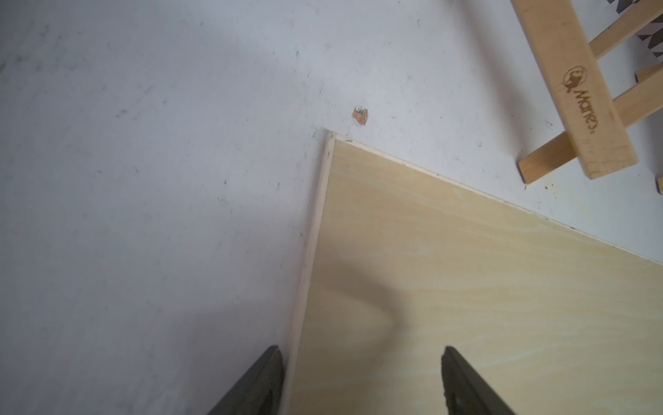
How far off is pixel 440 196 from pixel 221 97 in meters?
0.129

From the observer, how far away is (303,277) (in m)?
0.105

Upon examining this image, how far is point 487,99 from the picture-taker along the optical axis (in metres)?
0.192

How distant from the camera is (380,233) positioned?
0.394 feet

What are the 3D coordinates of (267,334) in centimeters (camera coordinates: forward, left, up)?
(9.8, 3.2, -4.7)

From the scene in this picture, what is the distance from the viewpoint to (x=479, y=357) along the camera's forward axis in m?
0.129

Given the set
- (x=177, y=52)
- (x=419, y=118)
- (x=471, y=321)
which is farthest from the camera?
(x=419, y=118)

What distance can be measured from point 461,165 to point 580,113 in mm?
70

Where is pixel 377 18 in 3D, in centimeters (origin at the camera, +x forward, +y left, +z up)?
(15.9, -2.4, 12.6)

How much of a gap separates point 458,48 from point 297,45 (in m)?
0.139

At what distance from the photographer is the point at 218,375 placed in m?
0.089

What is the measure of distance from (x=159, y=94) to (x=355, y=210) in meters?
0.099

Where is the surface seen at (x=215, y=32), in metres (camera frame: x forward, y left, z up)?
(0.114, 0.062, 0.084)

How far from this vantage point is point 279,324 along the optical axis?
101mm

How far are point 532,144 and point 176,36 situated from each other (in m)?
0.267

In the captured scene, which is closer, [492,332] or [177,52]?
[177,52]

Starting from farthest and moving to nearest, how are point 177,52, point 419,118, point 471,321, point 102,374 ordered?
point 419,118 → point 471,321 → point 177,52 → point 102,374

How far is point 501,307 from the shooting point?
0.472 ft

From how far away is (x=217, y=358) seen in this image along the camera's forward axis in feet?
0.296

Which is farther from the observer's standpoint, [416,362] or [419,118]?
[419,118]

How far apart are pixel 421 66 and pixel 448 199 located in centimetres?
9.4

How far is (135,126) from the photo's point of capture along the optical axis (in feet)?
0.308

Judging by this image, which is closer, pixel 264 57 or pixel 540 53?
pixel 264 57
